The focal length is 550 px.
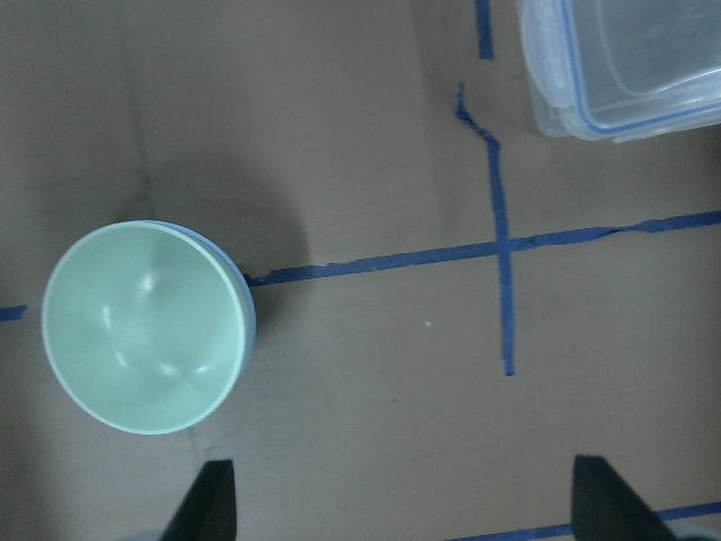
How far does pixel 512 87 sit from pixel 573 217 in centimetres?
10.4

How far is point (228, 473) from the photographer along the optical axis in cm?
13.9

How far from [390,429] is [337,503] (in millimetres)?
75

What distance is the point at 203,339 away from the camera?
0.40 metres

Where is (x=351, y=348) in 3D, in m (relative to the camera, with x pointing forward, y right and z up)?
(0.418, -0.007, -0.059)

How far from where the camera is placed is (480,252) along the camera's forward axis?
0.41m

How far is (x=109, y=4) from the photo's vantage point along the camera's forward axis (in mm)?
374

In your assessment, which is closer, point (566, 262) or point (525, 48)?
point (525, 48)

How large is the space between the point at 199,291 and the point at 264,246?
0.06m

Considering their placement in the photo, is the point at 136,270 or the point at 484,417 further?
the point at 484,417

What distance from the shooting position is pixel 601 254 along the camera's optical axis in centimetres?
41.0

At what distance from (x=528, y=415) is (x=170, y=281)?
289 millimetres

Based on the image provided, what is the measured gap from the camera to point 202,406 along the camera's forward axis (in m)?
0.37

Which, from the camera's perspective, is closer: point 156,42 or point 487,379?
point 156,42

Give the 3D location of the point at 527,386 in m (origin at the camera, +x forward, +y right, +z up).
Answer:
(0.426, 0.129, -0.090)

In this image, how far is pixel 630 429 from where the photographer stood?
43.3 centimetres

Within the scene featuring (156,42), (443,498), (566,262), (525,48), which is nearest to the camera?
(525,48)

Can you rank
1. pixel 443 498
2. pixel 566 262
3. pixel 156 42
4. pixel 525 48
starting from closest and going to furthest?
pixel 525 48
pixel 156 42
pixel 566 262
pixel 443 498

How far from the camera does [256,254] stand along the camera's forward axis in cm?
40.5

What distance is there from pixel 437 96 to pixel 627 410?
282 mm

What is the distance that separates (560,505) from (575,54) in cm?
34.1

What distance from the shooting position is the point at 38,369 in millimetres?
418

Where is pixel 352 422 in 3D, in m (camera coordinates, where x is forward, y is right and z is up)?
(0.428, -0.006, -0.117)
